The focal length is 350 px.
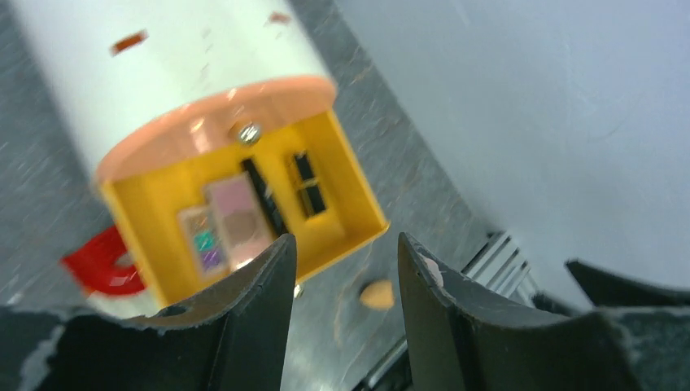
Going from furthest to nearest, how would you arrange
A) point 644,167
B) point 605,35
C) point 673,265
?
1. point 673,265
2. point 644,167
3. point 605,35

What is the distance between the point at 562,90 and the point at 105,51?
0.514 meters

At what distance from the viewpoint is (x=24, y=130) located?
390 millimetres

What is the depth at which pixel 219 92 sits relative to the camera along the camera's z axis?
234 mm

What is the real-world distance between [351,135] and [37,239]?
419mm

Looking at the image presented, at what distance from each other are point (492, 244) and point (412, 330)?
1.974 ft

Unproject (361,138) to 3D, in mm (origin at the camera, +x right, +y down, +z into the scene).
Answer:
(18, -97, 584)

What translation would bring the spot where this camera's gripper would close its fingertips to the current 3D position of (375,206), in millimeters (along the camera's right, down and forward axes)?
(28, -8, 219)

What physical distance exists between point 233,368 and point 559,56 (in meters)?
0.534

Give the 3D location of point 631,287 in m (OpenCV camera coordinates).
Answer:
(0.261, 0.084, 0.323)

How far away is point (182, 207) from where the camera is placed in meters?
0.350

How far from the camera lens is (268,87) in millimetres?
257

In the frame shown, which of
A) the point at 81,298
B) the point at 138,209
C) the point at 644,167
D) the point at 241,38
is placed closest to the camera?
the point at 241,38

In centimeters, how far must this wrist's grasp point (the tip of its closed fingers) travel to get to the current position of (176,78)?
16.8

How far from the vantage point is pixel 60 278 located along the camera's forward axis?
0.373m

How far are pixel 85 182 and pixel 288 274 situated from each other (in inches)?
15.81

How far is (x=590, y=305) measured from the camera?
2.064ft

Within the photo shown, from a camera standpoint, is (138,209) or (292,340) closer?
(138,209)

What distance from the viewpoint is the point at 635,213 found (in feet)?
1.603

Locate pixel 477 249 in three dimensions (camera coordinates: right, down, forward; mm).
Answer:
(229, 96, 635)

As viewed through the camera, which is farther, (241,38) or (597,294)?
(597,294)

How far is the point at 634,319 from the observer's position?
0.033 m

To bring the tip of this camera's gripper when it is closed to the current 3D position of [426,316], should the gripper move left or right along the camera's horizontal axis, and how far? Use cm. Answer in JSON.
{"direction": "right", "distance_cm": 2.2}

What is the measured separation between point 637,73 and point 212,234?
50.9 centimetres

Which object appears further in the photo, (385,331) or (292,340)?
(385,331)

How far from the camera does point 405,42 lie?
62.1 centimetres

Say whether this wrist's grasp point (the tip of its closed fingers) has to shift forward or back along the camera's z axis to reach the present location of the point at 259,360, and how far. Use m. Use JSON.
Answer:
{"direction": "back", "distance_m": 0.064}
